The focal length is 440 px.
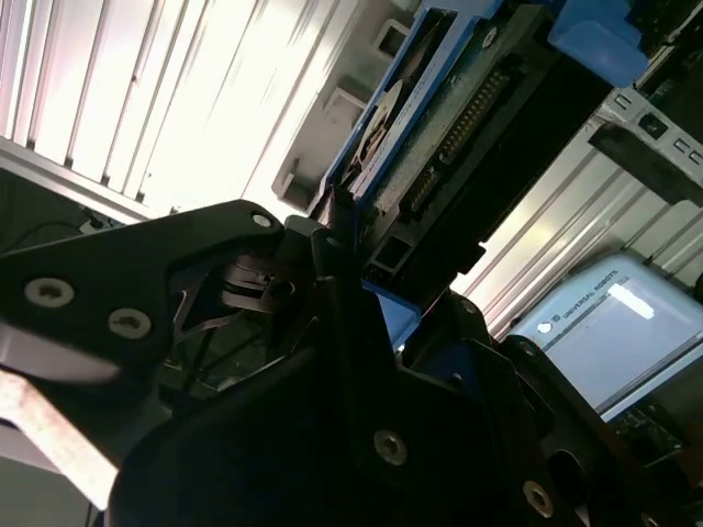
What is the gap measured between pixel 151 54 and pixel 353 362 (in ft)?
1.454

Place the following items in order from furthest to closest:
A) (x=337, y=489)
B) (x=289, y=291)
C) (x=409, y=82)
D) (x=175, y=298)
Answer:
(x=409, y=82)
(x=289, y=291)
(x=175, y=298)
(x=337, y=489)

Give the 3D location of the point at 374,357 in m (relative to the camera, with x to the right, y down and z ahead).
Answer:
(0.005, 0.018, 0.080)

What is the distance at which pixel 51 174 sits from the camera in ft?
1.568

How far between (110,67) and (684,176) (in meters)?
0.498

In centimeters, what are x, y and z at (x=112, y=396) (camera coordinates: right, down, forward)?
(-3.6, 2.0, 6.5)

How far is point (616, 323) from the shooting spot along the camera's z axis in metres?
0.533

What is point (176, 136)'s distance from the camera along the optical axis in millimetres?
456

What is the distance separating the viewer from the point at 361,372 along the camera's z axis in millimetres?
75

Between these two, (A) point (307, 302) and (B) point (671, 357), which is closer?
(A) point (307, 302)

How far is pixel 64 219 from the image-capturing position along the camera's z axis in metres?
1.432

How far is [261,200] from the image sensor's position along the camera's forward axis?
1.617 ft

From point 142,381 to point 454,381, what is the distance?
66 millimetres

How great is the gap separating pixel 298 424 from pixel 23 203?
172.5 cm

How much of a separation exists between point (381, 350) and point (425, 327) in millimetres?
48

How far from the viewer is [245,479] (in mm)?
58

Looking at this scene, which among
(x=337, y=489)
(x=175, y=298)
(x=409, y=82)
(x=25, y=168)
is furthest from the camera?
(x=25, y=168)

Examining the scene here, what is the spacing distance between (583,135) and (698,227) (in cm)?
19.5

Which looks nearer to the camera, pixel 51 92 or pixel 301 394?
pixel 301 394

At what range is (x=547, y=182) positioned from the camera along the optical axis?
0.473 m

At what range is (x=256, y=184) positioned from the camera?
48.4cm

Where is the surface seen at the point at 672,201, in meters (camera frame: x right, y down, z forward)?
(0.249, -0.046, 0.331)

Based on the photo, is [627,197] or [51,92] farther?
[627,197]
